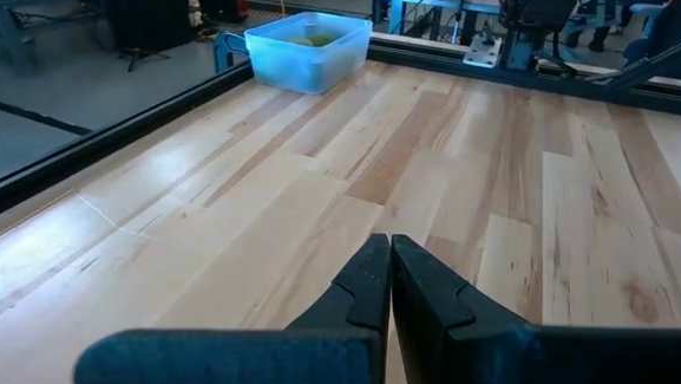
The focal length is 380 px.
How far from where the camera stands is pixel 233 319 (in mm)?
240

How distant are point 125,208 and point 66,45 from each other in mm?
3951

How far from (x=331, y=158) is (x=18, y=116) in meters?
2.712

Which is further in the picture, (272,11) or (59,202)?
(272,11)

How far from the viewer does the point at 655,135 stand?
18.01 inches

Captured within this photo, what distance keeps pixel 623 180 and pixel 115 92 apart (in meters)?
2.950

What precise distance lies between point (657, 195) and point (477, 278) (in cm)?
23.5

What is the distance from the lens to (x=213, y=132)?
0.433 m

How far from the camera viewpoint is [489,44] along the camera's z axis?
671 mm

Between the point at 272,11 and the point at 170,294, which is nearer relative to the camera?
the point at 170,294

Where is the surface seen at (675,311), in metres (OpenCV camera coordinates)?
(0.228, 0.081, 0.248)

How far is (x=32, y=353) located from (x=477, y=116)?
480 millimetres

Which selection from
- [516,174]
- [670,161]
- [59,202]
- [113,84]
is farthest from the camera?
[113,84]

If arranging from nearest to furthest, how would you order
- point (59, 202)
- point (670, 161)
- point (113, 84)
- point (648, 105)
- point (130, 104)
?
point (59, 202) → point (670, 161) → point (648, 105) → point (130, 104) → point (113, 84)

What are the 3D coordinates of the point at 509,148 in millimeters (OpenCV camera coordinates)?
(191, -49, 421)

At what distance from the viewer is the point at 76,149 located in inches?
14.25

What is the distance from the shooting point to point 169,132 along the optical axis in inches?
16.94

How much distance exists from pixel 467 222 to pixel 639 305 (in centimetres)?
12.9

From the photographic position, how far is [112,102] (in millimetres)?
2495

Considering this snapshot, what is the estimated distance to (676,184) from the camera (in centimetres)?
37.0

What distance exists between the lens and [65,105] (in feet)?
8.013

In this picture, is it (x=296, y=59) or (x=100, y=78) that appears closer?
(x=296, y=59)

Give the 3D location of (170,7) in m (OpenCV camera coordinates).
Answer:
(-1.460, -1.588, 3.322)
